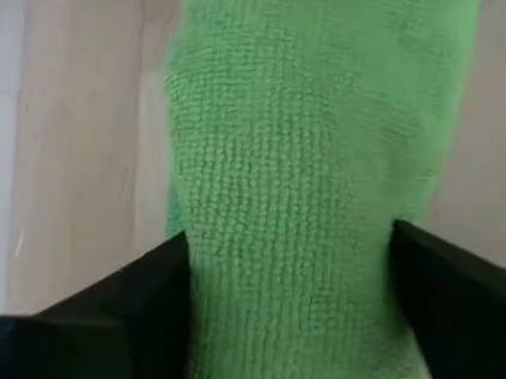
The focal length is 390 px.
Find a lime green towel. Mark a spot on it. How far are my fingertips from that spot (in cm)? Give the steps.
Where the fingertips would meet: at (298, 240), depth ≈ 11.0 cm
Lime green towel: at (319, 61), depth ≈ 9.6 cm
Ahead = object depth - fingertip depth = 9.6 - 11.0 = -1.4 cm
Right of the fingertips ≈ 0.4 cm
Down from the fingertips ≈ -4.6 cm
Total distance = sqrt(ahead^2 + right^2 + down^2) = sqrt((-1.4)^2 + 0.4^2 + (-4.6)^2) = 4.8 cm
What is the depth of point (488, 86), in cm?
11.2
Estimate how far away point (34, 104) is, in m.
0.141
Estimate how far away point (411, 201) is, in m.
0.105
